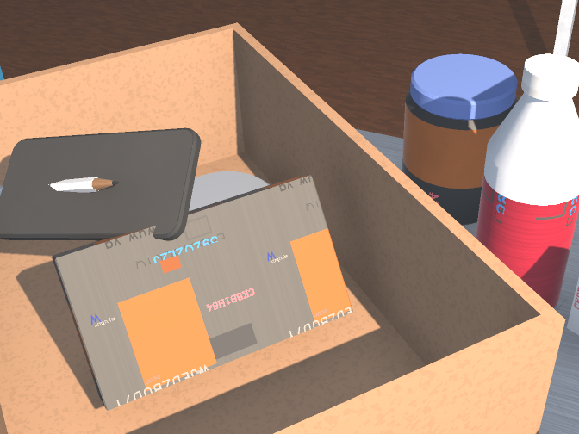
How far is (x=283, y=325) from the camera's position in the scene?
0.48 meters

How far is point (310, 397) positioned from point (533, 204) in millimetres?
175

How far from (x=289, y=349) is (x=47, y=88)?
10.42 inches

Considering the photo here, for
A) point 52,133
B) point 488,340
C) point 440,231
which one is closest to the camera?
point 488,340

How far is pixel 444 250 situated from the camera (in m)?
0.42

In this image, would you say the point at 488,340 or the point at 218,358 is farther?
the point at 218,358

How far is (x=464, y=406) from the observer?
0.36 metres

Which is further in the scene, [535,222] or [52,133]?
[52,133]

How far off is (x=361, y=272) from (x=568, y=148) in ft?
0.55

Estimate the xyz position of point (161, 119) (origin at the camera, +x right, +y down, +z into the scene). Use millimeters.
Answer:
(-104, -80, 637)

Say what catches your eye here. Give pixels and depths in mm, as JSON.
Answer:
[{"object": "box", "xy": [202, 289], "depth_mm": 467}, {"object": "jar", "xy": [454, 127], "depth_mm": 543}, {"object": "bottle", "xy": [536, 177], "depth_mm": 433}, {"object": "phone", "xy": [107, 211], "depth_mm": 477}]

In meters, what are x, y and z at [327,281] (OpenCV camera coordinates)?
(0.024, 0.041, 0.494)

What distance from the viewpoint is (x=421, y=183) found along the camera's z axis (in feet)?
1.92

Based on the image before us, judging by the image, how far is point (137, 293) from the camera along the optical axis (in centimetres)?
45.4

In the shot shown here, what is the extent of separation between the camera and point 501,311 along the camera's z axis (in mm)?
388

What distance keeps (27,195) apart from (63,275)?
0.09 meters

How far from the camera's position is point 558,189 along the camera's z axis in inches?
17.21

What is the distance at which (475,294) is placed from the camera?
1.336ft
